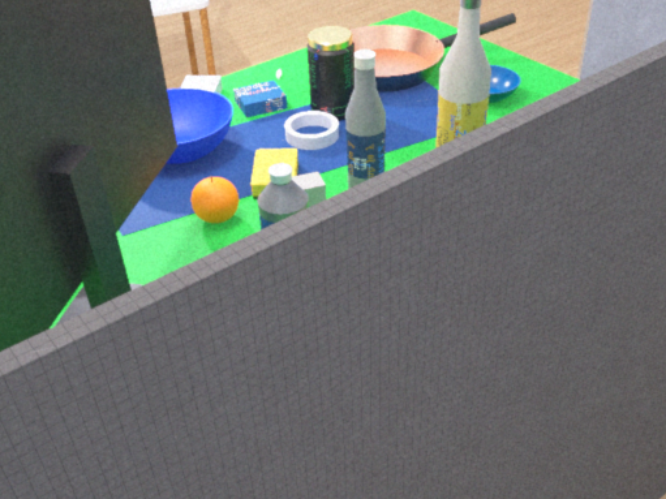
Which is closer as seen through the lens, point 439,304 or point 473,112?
point 439,304

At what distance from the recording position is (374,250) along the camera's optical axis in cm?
62.8

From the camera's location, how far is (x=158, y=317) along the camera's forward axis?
1.700 feet

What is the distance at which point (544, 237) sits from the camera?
0.791 metres

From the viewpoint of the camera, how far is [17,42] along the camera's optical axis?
748mm

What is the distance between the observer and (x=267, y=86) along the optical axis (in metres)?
1.506

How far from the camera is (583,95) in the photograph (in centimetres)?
70.9

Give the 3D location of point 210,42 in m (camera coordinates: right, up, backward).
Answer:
(-0.442, 0.747, -2.863)

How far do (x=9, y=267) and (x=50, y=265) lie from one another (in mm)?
72

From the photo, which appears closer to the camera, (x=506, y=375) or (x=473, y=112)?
(x=506, y=375)

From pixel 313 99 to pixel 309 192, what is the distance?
0.994ft

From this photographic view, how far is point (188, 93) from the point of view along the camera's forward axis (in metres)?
1.420

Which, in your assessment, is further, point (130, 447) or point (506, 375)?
point (506, 375)

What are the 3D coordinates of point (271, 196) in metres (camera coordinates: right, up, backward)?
(-0.081, 0.071, -1.043)

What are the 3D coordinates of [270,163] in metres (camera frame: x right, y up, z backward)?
(-0.101, 0.139, -1.282)

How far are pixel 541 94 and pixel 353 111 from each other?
1.664ft

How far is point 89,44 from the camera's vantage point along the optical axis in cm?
87.6

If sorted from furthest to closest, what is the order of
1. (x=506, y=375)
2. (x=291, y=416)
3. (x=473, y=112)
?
(x=473, y=112)
(x=506, y=375)
(x=291, y=416)

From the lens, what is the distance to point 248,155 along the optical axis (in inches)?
53.60

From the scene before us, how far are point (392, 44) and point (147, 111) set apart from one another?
2.538ft

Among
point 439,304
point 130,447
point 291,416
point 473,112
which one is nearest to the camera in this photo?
point 130,447

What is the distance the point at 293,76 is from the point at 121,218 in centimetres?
70.5

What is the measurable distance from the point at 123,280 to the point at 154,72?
286 millimetres
